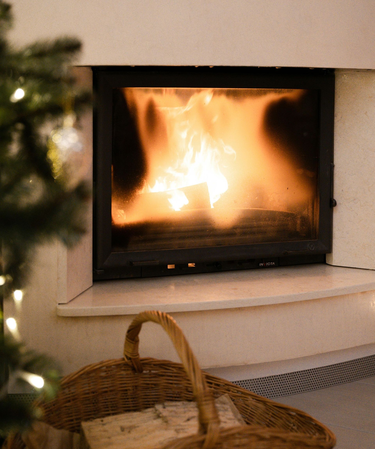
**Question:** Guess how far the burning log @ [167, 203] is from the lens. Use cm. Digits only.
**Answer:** 210.3

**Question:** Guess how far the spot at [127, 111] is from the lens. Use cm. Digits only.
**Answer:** 203.0

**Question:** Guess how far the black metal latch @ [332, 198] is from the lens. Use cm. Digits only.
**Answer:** 226.0

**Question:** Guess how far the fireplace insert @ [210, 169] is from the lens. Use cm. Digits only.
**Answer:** 214.3

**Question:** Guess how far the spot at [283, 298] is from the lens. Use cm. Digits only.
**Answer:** 195.9

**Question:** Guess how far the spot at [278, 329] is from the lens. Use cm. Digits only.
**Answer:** 197.9

